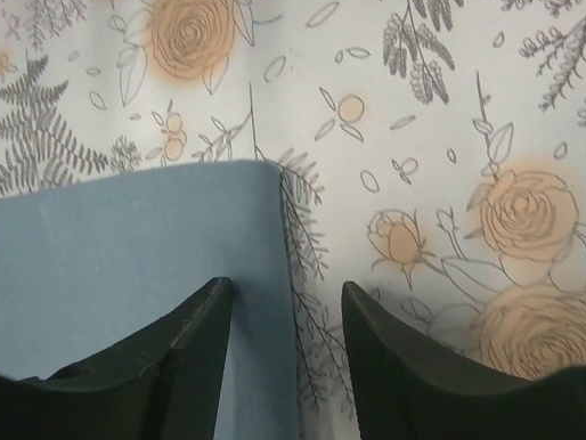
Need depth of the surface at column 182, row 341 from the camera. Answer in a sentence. It's about 8.9 centimeters away.
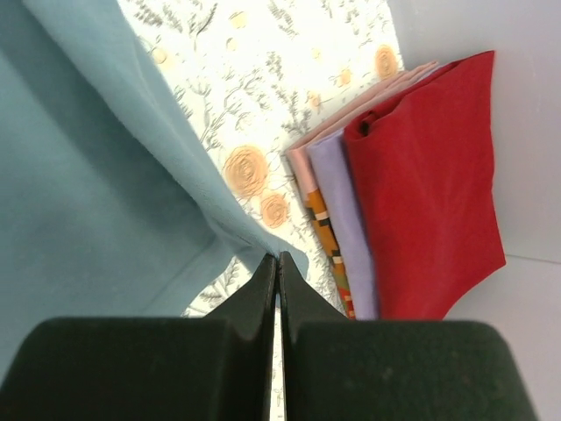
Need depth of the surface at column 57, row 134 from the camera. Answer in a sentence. It's about 18.0 centimeters away.
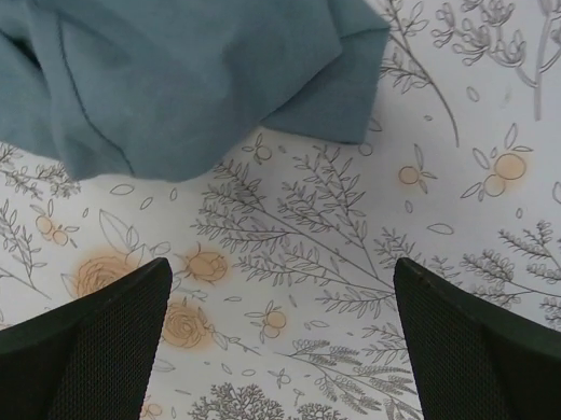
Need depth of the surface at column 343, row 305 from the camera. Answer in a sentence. It's about 20.9 centimeters away.
